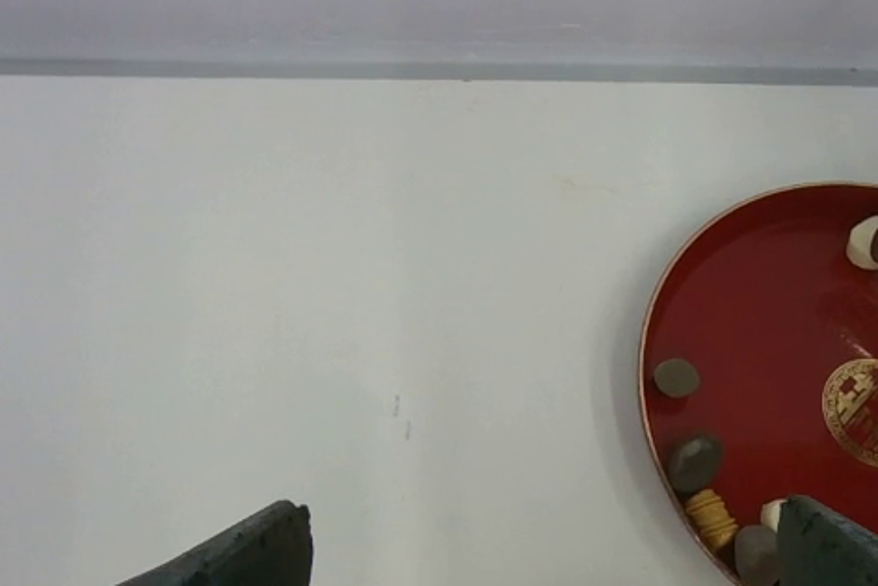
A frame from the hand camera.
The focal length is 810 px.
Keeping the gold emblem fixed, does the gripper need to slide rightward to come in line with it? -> Yep
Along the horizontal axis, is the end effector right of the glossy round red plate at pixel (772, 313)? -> Nope
